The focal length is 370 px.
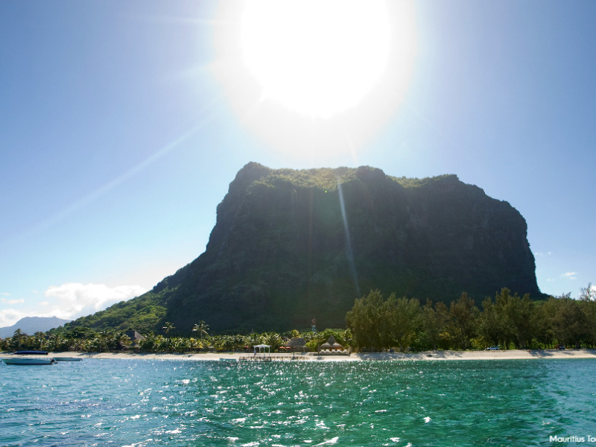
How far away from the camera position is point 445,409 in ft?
79.5

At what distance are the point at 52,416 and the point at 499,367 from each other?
179 ft

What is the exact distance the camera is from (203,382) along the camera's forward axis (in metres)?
46.1

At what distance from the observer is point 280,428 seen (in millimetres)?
20364

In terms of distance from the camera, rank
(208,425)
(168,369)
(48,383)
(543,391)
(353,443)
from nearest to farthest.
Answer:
1. (353,443)
2. (208,425)
3. (543,391)
4. (48,383)
5. (168,369)

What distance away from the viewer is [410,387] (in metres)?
35.1

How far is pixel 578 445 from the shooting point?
15.6 metres

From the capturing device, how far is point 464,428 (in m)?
19.2

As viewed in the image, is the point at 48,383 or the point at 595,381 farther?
the point at 48,383

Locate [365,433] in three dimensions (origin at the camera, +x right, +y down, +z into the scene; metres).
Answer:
(3.47, 10.66, 18.69)

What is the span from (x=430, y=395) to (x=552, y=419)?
1063cm

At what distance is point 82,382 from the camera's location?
4860 centimetres

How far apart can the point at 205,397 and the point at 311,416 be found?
532 inches

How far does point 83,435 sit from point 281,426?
10.1m

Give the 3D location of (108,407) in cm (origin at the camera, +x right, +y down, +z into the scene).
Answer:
(-1390, 1371, 2893)

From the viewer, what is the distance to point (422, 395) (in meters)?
30.0

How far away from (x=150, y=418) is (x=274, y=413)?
7.70 meters

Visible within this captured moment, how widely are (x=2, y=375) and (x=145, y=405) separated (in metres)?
49.4

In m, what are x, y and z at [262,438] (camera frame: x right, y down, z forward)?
(-1.63, 10.43, 18.23)

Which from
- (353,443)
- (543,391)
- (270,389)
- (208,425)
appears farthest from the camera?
(270,389)

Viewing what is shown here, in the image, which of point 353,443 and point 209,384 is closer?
point 353,443

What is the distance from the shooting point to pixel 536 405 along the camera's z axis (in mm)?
24988

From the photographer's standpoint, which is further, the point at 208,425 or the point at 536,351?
the point at 536,351
